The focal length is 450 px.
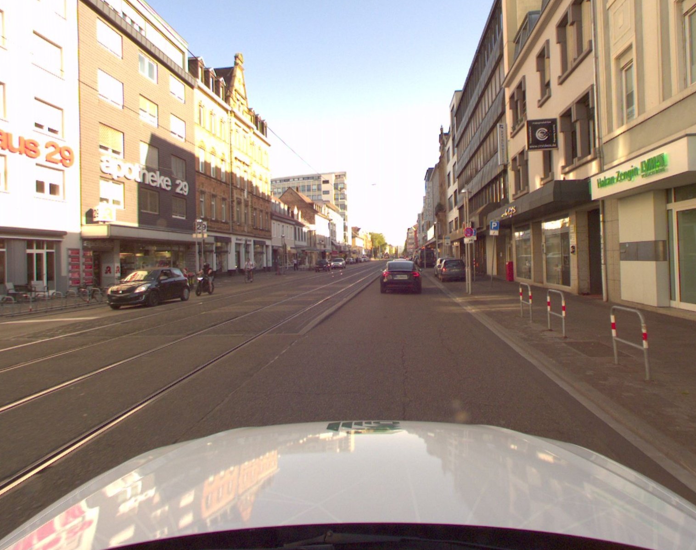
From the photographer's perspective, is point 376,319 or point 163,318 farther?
point 163,318

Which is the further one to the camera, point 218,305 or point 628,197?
point 218,305

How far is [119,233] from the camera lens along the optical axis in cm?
2432

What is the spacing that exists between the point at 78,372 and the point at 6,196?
1748 centimetres

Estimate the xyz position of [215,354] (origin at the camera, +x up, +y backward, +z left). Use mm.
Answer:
(-1265, -7427, 2163)

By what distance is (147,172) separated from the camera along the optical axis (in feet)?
97.6

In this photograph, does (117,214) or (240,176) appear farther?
(240,176)

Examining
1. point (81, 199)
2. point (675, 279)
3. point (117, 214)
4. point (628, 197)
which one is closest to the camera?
point (675, 279)

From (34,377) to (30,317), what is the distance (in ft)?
38.7

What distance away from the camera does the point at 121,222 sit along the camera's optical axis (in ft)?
88.5

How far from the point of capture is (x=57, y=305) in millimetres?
19367

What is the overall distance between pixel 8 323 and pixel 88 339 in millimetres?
7036

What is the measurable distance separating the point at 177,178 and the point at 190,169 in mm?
2168

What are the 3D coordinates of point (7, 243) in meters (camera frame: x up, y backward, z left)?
(1.38, -19.49, 14.68)

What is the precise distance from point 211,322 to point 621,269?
1144 cm

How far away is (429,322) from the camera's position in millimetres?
10809

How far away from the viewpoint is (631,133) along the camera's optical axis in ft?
38.3

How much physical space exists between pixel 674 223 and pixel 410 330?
6.94m

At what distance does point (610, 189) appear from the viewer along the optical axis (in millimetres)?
11454

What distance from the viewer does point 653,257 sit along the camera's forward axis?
1092cm

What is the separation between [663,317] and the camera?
999 cm

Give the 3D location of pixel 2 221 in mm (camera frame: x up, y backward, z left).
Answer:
(2274, -19192, 14704)

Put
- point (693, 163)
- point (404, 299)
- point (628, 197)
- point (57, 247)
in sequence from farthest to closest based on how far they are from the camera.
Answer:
point (57, 247) > point (404, 299) > point (628, 197) > point (693, 163)
